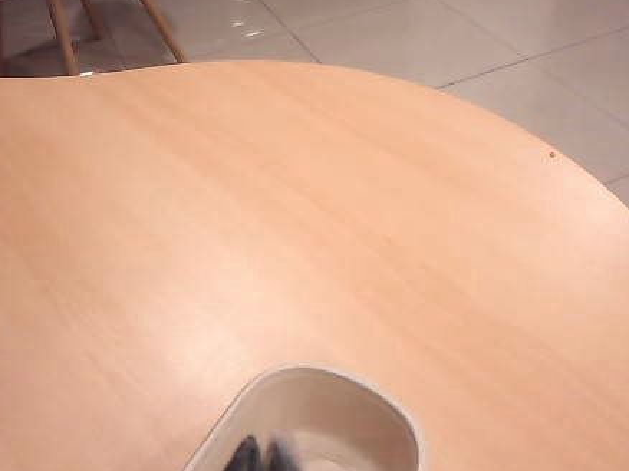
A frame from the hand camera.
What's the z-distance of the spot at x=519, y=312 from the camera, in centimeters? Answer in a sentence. Seen from the camera, the spot at x=519, y=312 lies at a depth of 47.5 cm.
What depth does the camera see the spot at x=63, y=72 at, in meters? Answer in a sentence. From the lens, the spot at x=63, y=72 is about 2.176 m away.
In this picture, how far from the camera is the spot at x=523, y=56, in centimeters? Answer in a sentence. In camera coordinates, the spot at x=523, y=56 has a depth of 209.3 cm.
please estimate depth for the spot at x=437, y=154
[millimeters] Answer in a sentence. The spot at x=437, y=154 has a depth from the camera of 606 mm.
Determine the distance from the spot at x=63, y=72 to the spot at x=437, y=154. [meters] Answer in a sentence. The Euclidean distance from the spot at x=63, y=72 to the spot at x=437, y=154 measures 1.897 m.
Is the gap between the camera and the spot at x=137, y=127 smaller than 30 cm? no
